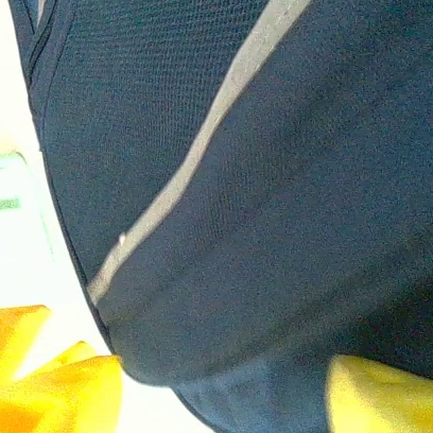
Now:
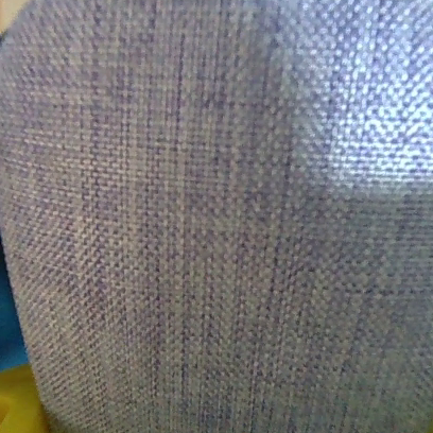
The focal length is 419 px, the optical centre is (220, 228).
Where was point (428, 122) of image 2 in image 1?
out of view
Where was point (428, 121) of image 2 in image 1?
out of view
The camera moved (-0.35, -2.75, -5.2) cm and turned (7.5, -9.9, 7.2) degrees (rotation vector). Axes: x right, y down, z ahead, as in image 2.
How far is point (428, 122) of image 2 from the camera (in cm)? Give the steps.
Same point in image 1: out of view, so can't triangulate
Depth: about 5.2 cm
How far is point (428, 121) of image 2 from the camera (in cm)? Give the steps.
Same point in image 1: out of view, so can't triangulate
Depth: about 5.2 cm
